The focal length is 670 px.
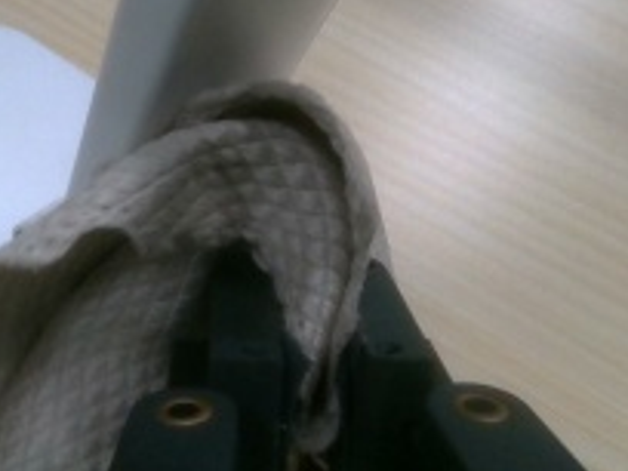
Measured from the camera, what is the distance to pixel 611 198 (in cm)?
23.2

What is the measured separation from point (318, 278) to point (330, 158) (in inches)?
0.61

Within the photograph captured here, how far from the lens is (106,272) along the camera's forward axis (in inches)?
3.47

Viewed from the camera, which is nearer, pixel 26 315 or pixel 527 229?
pixel 26 315

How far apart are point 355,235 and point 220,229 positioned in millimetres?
18

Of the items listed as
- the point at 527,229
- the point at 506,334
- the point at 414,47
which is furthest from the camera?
the point at 414,47

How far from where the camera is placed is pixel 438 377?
76 mm

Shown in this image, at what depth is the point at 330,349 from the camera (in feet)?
0.271

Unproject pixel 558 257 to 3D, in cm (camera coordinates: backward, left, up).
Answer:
(-20.6, -7.1, -0.7)

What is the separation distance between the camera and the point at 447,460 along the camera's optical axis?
0.210 feet

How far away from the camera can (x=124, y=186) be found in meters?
0.083

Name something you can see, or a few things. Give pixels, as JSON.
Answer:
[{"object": "lamp stem", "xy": [229, 13]}]

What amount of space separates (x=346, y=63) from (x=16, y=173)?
5.13 inches

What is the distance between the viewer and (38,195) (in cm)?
14.8

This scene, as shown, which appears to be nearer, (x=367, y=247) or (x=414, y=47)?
(x=367, y=247)

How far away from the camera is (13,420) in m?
0.084

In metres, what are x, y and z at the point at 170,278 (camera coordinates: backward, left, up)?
(-0.088, 0.019, -0.006)

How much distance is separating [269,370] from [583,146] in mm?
205
